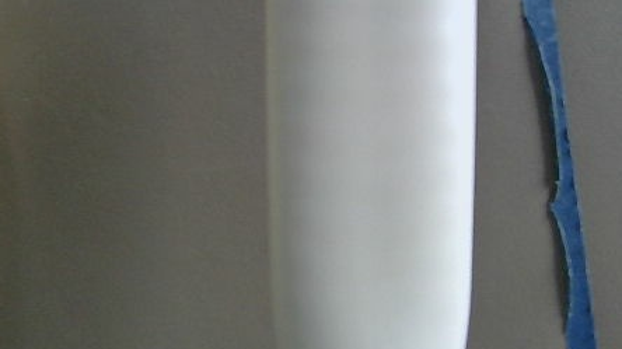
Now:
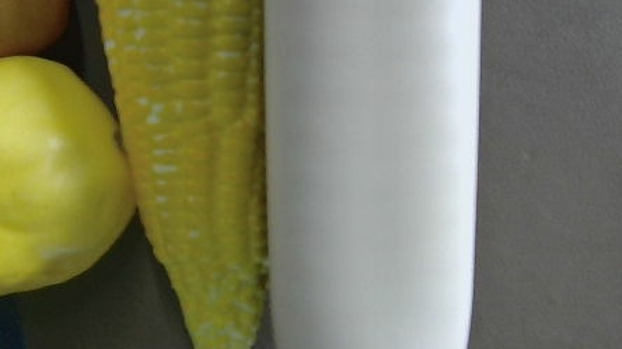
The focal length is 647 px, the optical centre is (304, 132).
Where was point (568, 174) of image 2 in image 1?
out of view
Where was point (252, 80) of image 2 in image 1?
out of view
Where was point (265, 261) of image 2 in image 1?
out of view
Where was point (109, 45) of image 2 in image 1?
out of view
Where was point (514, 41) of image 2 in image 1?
out of view
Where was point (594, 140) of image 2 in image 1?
out of view
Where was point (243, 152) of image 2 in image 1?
out of view
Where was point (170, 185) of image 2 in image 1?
out of view
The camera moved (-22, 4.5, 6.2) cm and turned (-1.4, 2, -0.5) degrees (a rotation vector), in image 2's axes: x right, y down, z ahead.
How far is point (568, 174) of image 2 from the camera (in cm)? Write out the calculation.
Match in image 1: out of view, so can't triangulate
Depth ≈ 18.4 cm
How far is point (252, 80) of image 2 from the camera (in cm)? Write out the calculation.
Match in image 1: out of view, so can't triangulate
Depth ≈ 12.9 cm
